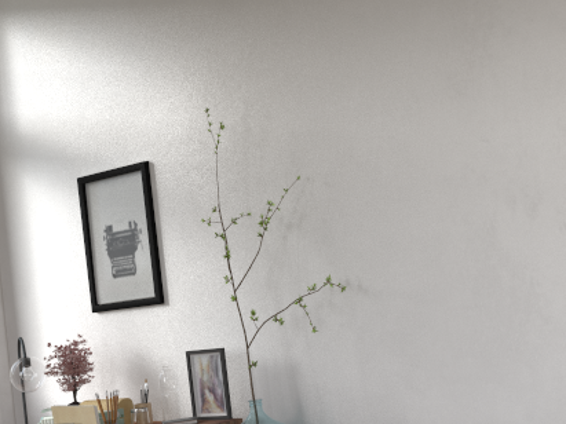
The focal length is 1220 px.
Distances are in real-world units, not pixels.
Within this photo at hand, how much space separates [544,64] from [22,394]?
3.82 metres

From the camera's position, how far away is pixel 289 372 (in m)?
6.28

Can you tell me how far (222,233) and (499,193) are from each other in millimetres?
1448

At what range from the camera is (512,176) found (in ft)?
17.4

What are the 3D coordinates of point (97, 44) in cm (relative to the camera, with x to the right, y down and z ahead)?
(-109, -98, 730)

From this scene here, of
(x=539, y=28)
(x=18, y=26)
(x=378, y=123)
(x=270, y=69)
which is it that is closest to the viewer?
(x=539, y=28)

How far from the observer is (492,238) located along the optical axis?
17.7 feet

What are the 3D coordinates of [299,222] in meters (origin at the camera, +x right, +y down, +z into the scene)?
(0.09, 0.05, 6.20)

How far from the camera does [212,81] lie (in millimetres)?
6617

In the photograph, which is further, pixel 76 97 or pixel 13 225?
pixel 13 225

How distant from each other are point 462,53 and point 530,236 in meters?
0.89

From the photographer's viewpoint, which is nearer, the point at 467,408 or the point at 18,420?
the point at 467,408

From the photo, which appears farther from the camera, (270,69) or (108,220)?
(108,220)

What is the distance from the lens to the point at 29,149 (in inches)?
307

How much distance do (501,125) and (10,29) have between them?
380 cm

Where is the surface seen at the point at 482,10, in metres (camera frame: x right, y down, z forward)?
(0.89, -0.90, 5.39)

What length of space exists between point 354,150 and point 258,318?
1.10 metres

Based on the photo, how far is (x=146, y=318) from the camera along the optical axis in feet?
23.2

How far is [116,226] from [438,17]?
255 cm

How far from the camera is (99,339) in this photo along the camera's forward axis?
24.2ft

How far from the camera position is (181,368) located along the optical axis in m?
6.87

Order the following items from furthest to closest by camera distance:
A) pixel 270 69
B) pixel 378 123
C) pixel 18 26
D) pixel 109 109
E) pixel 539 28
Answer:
pixel 18 26 → pixel 109 109 → pixel 270 69 → pixel 378 123 → pixel 539 28

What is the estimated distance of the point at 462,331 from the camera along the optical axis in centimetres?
552
